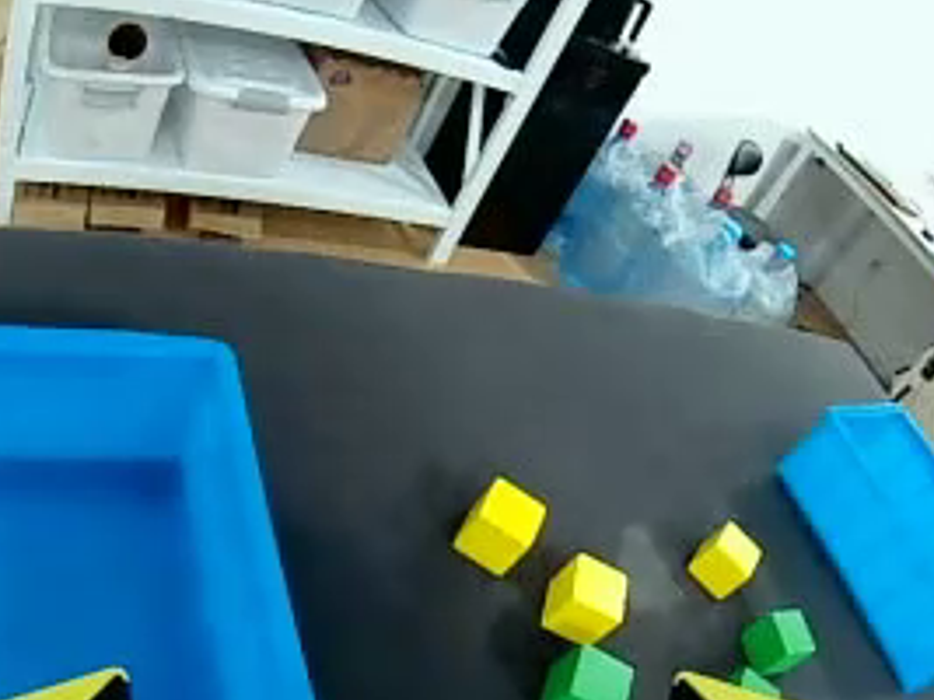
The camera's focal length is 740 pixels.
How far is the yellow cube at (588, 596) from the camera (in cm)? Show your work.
Physical size: about 4.1 cm
Edge pixels: (567, 639), (604, 564)
Apparent size = sqrt((604 - 567)^2 + (639 - 564)^2) = 84 px
Depth = focal length * physical size / apparent size = 740 * 4.1 / 84 = 36.1 cm
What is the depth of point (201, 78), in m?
1.335
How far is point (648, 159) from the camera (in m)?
2.002
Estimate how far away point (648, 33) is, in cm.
200.5
